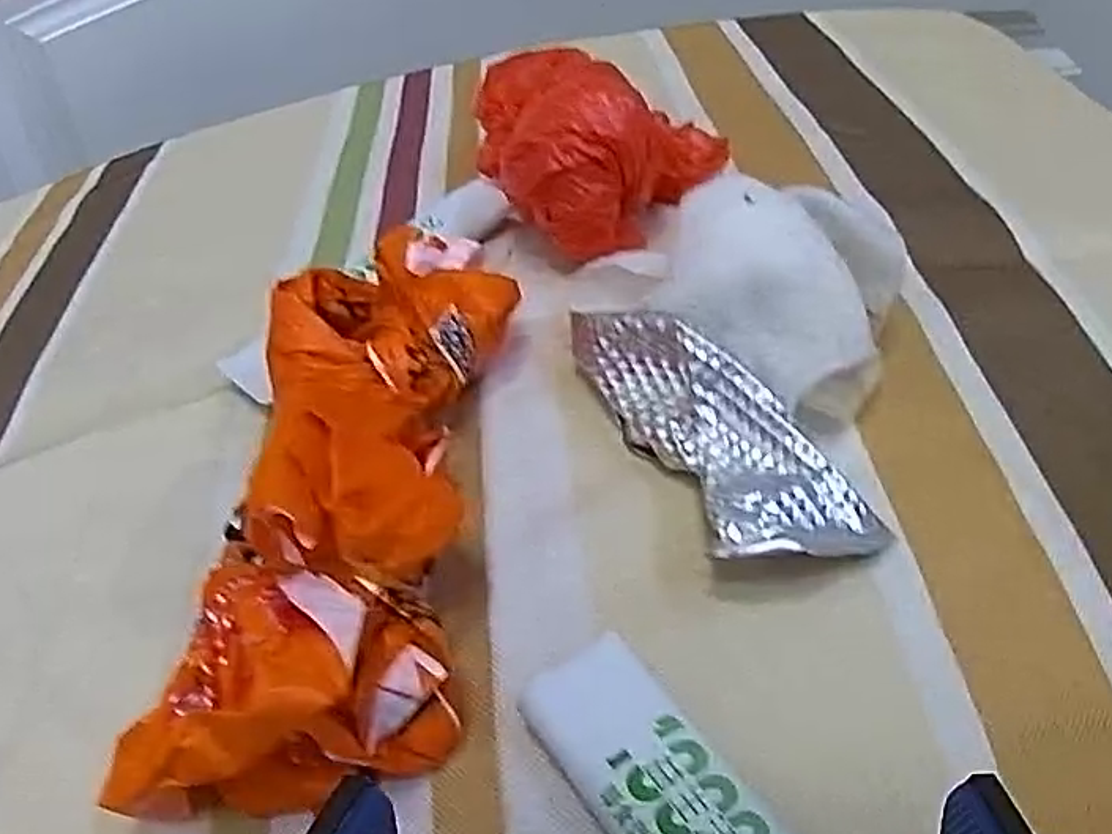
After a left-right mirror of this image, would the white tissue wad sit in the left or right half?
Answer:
left
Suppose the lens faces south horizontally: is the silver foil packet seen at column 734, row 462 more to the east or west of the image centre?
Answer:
west
